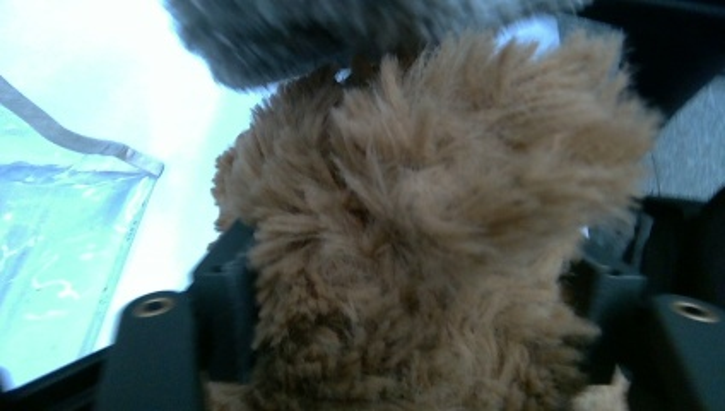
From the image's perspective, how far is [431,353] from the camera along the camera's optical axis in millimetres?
68

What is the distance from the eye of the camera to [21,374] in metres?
0.21

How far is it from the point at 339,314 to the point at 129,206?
237mm

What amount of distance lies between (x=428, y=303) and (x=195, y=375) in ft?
0.13

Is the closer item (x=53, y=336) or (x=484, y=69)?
(x=484, y=69)

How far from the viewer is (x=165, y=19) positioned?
320mm

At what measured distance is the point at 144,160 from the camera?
24.7 cm

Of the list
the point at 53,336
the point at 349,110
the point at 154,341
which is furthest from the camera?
the point at 53,336

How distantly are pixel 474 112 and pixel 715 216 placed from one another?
13.87 inches

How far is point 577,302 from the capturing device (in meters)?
0.07

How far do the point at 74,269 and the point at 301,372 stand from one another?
0.775 ft

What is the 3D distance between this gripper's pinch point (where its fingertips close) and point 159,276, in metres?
0.18

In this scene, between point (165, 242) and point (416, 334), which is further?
point (165, 242)

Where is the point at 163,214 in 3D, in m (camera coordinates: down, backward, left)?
(0.007, -0.247, 0.132)

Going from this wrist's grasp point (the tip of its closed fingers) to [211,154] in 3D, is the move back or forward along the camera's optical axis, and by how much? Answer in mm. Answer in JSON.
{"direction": "forward", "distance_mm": 151}

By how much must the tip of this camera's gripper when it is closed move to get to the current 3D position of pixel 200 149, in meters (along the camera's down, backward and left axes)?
(-0.046, -0.153, 0.126)

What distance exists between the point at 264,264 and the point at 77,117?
296mm

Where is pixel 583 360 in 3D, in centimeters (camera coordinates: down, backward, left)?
(3.1, -7.2, -4.4)

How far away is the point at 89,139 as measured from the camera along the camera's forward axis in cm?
19.1

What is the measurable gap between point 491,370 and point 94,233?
0.27 meters

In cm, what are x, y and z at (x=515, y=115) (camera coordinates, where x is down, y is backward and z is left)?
(-1.8, -7.4, -3.1)

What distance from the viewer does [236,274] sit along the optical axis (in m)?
0.07

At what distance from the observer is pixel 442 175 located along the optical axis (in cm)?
7.1

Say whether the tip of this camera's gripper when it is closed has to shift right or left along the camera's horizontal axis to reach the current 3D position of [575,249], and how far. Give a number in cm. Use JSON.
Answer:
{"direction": "right", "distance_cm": 3.3}

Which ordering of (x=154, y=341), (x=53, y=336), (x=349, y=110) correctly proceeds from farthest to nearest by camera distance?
(x=53, y=336) → (x=349, y=110) → (x=154, y=341)

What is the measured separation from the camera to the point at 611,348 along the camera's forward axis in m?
0.07

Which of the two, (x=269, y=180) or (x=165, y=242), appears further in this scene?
(x=165, y=242)
